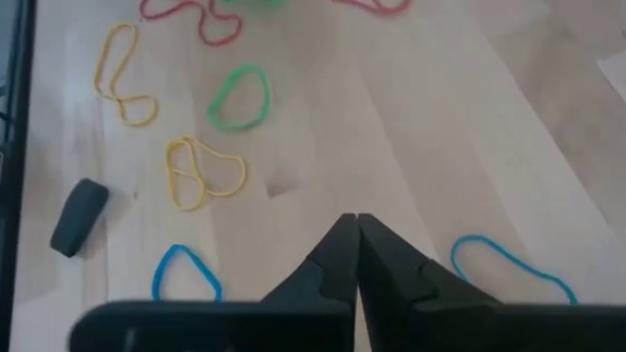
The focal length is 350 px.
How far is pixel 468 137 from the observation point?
23.1 centimetres

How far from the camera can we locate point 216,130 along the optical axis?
29.3 centimetres

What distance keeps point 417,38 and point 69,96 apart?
1.123 ft

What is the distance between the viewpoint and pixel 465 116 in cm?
23.7

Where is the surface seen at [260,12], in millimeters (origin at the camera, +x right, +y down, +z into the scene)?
(-49, -151, 327)

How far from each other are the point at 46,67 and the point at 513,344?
497mm

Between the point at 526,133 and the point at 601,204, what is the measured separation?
5.8cm

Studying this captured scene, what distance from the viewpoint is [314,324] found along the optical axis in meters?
0.034

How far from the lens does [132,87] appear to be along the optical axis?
13.44 inches

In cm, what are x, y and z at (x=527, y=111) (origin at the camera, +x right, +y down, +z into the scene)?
(13.9, -4.2, 22.6)

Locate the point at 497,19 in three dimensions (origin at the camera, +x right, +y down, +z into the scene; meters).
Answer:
(0.136, -0.115, 0.256)

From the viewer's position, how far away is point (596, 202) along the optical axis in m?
0.196

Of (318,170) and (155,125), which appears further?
(155,125)

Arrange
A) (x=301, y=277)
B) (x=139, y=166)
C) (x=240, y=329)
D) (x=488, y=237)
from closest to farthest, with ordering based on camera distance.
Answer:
1. (x=240, y=329)
2. (x=301, y=277)
3. (x=488, y=237)
4. (x=139, y=166)

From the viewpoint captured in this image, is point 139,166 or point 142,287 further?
point 139,166

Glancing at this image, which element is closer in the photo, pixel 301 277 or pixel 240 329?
pixel 240 329

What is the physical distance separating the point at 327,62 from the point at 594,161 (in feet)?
0.635

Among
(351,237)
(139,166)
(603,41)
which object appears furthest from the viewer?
(139,166)

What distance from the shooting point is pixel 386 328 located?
7.6cm

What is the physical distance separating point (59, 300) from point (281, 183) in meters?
0.198

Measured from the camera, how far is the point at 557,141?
0.214m

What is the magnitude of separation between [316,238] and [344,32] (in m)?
0.171

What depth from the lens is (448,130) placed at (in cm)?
23.7
